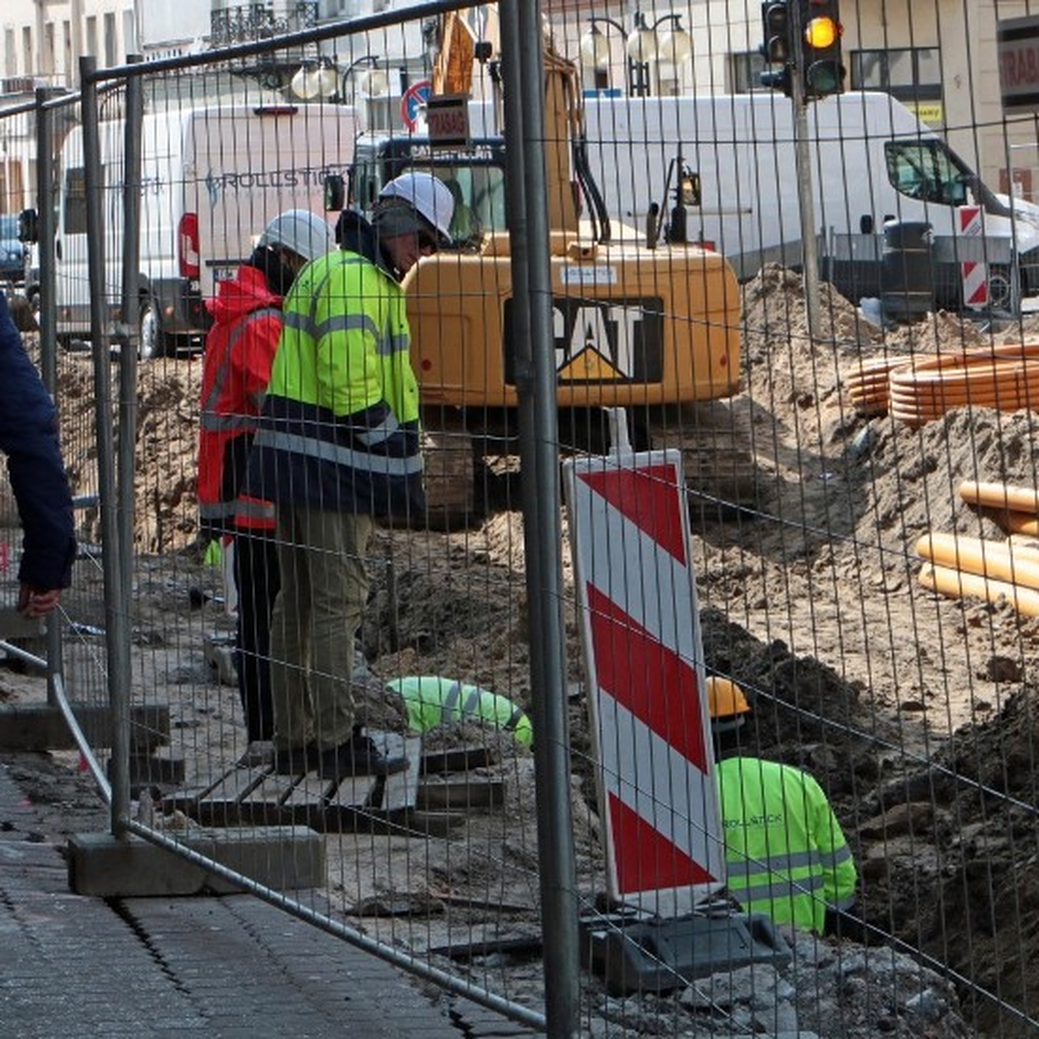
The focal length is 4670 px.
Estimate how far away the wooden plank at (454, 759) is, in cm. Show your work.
Edges: (421, 766), (494, 755)
Physical span ~ 24.1 cm
Apparent span = sqrt((494 - 421)**2 + (766 - 755)**2) = 74 px
Distance from the camera = focal length * physical span / apparent span = 4670 * 24.1 / 74 = 1520.9 cm
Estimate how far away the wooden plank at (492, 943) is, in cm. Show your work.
Edges: (429, 950), (541, 941)
Physical span ~ 27.8 cm
Apparent span = sqrt((541 - 429)**2 + (950 - 941)**2) = 112 px
Distance from the camera = focal length * physical span / apparent span = 4670 * 27.8 / 112 = 1159.2 cm
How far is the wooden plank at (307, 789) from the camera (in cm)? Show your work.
Edges: (282, 790), (336, 792)
Physical span ~ 15.5 cm
Apparent span = sqrt((336 - 282)**2 + (792 - 790)**2) = 54 px
Distance from the camera = focal length * physical span / apparent span = 4670 * 15.5 / 54 = 1340.5 cm
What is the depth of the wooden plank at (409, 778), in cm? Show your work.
Edges: (396, 734), (394, 811)
Physical span ~ 22.2 cm
Apparent span = sqrt((396 - 394)**2 + (811 - 734)**2) = 77 px
Distance from the camera = focal length * physical span / apparent span = 4670 * 22.2 / 77 = 1346.4 cm
